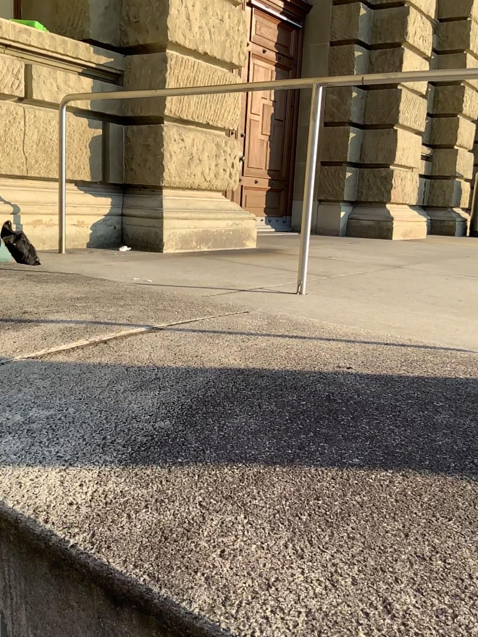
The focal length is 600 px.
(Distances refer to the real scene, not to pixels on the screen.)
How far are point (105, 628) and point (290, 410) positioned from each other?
0.49 meters

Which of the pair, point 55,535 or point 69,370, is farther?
point 69,370

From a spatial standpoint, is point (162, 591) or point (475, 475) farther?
point (475, 475)

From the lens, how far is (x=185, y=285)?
9.11ft

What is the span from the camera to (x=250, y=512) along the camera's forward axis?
2.68 feet

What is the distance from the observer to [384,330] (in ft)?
6.82

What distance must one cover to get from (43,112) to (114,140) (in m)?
0.69

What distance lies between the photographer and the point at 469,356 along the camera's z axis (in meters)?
1.76

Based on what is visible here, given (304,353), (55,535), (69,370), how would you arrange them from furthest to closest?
(304,353) > (69,370) > (55,535)

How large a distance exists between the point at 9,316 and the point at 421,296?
208 centimetres

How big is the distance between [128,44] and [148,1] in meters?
0.34

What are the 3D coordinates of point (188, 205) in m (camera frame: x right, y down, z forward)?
(-0.39, -0.87, 4.64)

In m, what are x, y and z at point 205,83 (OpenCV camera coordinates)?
(-0.27, -1.88, 4.77)

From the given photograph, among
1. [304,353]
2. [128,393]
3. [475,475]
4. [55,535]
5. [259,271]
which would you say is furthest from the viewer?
[259,271]

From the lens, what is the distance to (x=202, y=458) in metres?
0.97

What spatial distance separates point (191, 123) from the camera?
4684 mm

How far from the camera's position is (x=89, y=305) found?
6.78 feet

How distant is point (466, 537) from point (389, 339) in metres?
1.19

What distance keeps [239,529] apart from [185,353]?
2.60 feet

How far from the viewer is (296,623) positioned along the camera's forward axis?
630 millimetres

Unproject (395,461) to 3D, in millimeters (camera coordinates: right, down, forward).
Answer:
(253, 230, 981)

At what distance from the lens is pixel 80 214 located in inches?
172

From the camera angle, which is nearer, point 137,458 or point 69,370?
point 137,458
